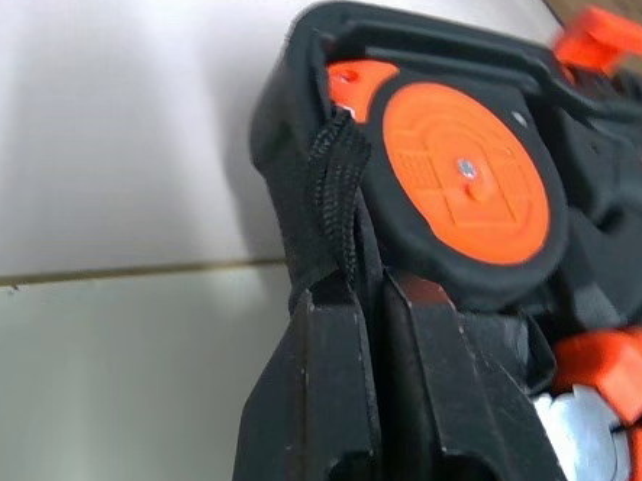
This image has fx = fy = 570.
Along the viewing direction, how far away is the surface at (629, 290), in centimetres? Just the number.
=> 12.9
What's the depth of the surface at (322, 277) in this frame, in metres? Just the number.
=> 0.091
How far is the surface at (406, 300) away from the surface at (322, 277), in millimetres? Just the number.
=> 17
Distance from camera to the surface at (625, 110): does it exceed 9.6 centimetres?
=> yes
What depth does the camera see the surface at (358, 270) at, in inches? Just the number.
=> 3.3
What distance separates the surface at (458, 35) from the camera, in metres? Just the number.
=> 0.153
